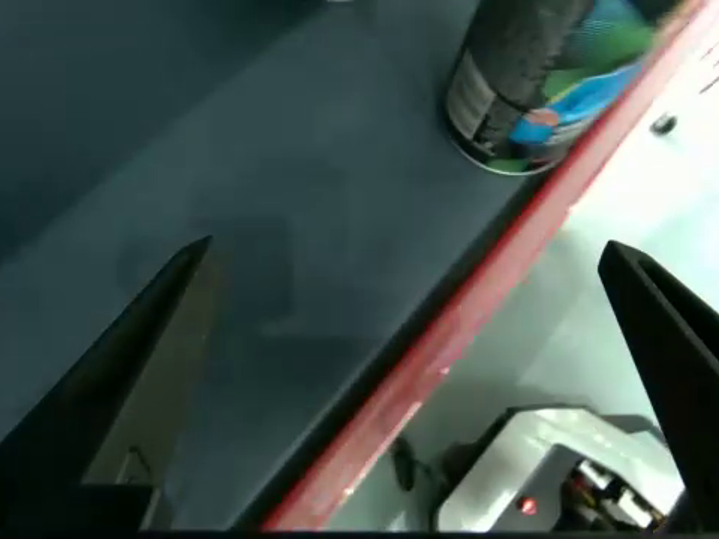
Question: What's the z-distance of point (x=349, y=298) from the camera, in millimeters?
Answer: 198 mm.

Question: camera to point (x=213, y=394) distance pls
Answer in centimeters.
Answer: 18.3 cm.

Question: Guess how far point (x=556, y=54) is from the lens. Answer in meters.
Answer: 0.155 m.

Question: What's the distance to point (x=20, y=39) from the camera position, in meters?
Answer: 0.234 m.

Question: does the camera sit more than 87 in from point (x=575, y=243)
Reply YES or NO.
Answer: NO.

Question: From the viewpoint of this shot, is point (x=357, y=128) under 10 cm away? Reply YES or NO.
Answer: NO.

